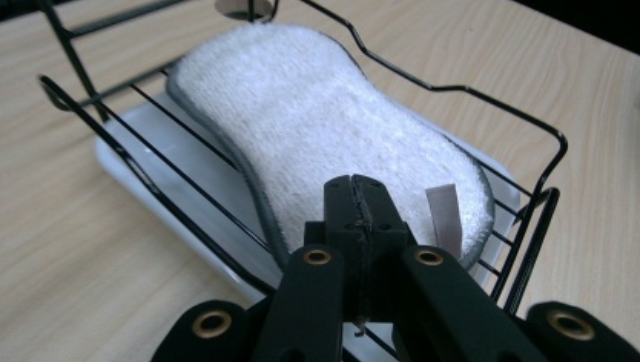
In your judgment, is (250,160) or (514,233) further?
(514,233)

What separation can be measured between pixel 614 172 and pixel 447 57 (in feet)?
0.50

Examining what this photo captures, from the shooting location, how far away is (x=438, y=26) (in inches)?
12.63

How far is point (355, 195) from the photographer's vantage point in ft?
0.32

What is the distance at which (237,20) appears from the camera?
0.911 feet

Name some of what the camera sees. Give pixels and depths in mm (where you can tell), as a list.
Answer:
- black wire rack [547, 197]
- white sponge [320, 128]
- white tray [151, 161]: 175 mm

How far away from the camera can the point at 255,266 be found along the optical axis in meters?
0.16

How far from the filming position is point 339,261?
0.07 metres

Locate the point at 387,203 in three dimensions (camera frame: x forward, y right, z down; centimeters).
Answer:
(9.0, 1.8, 0.6)

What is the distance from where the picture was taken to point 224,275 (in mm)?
152

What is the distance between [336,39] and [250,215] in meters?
0.18

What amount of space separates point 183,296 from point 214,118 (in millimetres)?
79

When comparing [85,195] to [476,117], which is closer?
[85,195]

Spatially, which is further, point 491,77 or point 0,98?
point 491,77

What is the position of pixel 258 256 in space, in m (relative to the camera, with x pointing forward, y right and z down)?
(0.159, -0.029, 0.036)

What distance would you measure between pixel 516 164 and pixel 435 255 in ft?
0.61

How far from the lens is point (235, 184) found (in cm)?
17.8

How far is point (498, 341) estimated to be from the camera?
0.162 feet
